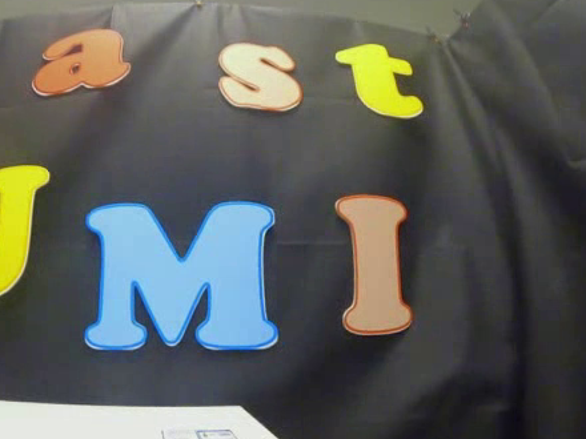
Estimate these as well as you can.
Query: What distance separates point (465, 182) from the camera?
A. 67.2 centimeters
B. 98.1 centimeters
Result: B.
Query: Let me know the depth of point (19, 409).
A. 27.0 centimeters
B. 45.9 centimeters
C. 78.1 centimeters
D. 132.8 centimeters
Result: B.
Query: What is the true 3D distance from point (215, 315) to point (155, 354)?
A. 3.1 centimeters
B. 12.8 centimeters
C. 6.3 centimeters
D. 1.5 centimeters
Result: B.
Query: depth of point (197, 185)
A. 141.0 centimeters
B. 245.2 centimeters
C. 81.1 centimeters
Result: C.
Query: From where this photo was taken, how far away is point (140, 168)?
A. 79.8 centimeters
B. 140.4 centimeters
Result: A.
